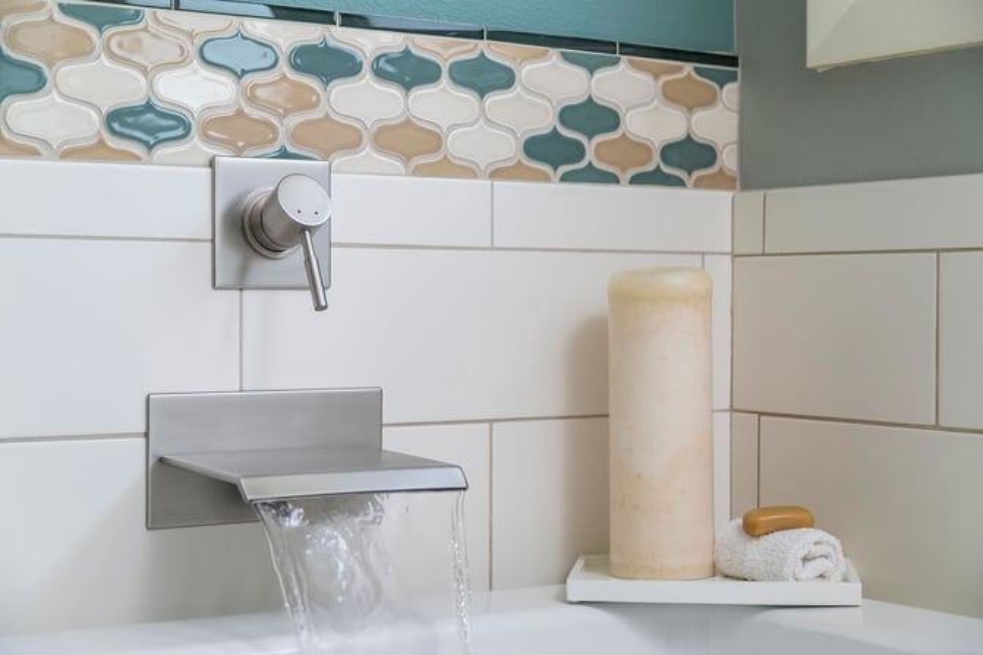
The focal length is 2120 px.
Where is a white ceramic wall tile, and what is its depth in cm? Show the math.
Position in the image: (446, 331)
Edge pixels: (243, 336), (696, 261)
Size in the image = sqrt((696 - 243)**2 + (336 - 261)**2) = 459 px
Real size ~ 37.7 cm
Depth = focal length * real size / size in the image = 2120 * 37.7 / 459 = 174.1 cm
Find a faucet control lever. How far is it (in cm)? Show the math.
Position in the image: (290, 224)
Edge pixels: (277, 185), (318, 311)
Size in the image = sqrt((318 - 277)**2 + (311 - 185)**2) = 133 px
Real size ~ 9.8 cm
Depth = focal length * real size / size in the image = 2120 * 9.8 / 133 = 156.2 cm
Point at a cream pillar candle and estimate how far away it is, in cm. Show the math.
Position in the image: (661, 424)
Edge pixels: (658, 268), (664, 579)
Size in the image = sqrt((664 - 658)**2 + (579 - 268)**2) = 311 px
Real size ~ 24.7 cm
Depth = focal length * real size / size in the image = 2120 * 24.7 / 311 = 168.4 cm
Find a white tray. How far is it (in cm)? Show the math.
Position in the image: (705, 591)
Edge pixels: (567, 582), (860, 594)
Size in the image = sqrt((860 - 567)**2 + (594 - 582)**2) = 293 px
Real size ~ 23.1 cm
Depth = focal length * real size / size in the image = 2120 * 23.1 / 293 = 167.1 cm
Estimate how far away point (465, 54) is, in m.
1.746
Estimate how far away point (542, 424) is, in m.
1.782
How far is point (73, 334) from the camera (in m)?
1.591
